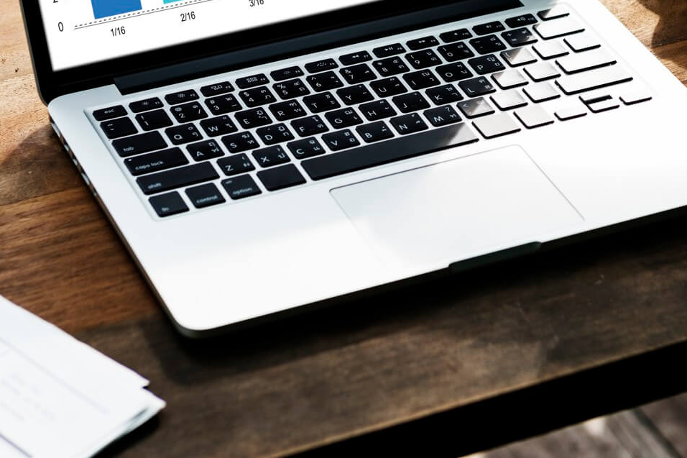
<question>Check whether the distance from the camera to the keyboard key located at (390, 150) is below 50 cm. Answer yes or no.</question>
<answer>no</answer>
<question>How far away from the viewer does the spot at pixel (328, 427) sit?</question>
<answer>around 100.3 cm</answer>
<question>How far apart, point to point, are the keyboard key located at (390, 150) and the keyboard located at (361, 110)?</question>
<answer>around 3.6 cm</answer>
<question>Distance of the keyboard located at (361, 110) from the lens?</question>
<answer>around 114.8 cm</answer>
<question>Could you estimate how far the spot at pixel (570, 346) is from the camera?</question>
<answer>around 103.2 cm</answer>
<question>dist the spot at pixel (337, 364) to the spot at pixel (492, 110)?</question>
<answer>around 17.8 cm</answer>
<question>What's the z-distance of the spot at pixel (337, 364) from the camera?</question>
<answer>around 103.1 cm</answer>
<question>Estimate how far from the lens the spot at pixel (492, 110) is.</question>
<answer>around 114.8 cm</answer>
